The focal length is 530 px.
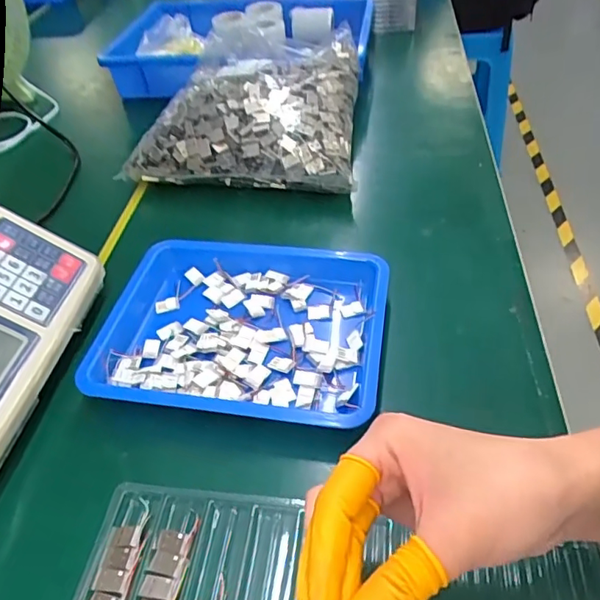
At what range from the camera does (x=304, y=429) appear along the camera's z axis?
0.35m

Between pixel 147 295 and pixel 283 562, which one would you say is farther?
pixel 147 295

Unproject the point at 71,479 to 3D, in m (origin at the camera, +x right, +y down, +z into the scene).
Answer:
(-0.155, 0.122, 0.361)

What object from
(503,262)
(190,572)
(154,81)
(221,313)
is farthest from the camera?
(154,81)

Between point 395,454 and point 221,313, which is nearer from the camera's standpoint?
point 395,454

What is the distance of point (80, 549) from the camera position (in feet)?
1.06

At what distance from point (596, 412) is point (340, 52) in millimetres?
1297

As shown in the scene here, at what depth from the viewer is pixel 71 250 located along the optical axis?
0.45m

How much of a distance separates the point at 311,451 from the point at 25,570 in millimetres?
185

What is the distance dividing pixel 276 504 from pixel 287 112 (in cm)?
38.8

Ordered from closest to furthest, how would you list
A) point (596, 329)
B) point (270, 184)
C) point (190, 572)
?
point (190, 572), point (270, 184), point (596, 329)

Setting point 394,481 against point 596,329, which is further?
point 596,329

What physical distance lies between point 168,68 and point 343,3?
30.0 cm

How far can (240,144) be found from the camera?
54.5cm

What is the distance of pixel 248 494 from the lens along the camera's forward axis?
339 mm

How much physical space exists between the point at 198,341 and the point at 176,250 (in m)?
0.10

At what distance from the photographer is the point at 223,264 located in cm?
48.2

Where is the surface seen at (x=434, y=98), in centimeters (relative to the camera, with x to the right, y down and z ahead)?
(18.1, -27.2, 71.8)

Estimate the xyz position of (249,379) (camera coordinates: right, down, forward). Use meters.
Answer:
(-0.037, 0.059, 0.394)

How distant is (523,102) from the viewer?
2.09m

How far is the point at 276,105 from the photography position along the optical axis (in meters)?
0.55

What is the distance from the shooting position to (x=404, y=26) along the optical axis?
34.84 inches

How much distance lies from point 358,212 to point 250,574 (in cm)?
36.0
